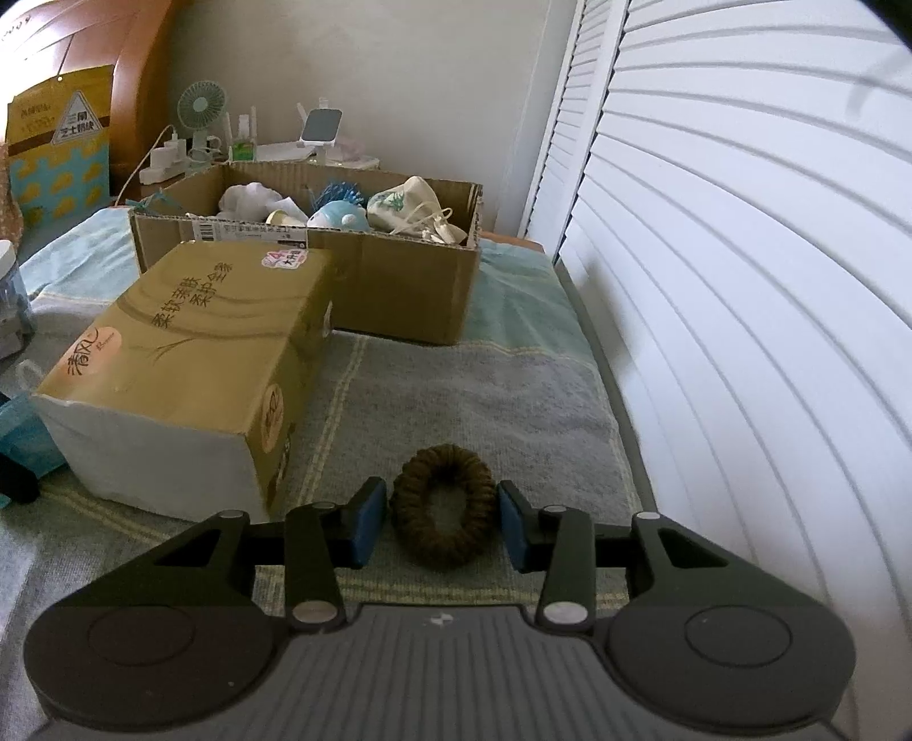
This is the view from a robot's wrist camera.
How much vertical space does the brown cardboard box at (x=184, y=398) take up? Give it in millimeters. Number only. 60
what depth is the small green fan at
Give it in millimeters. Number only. 569
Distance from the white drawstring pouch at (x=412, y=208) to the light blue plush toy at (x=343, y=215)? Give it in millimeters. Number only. 50
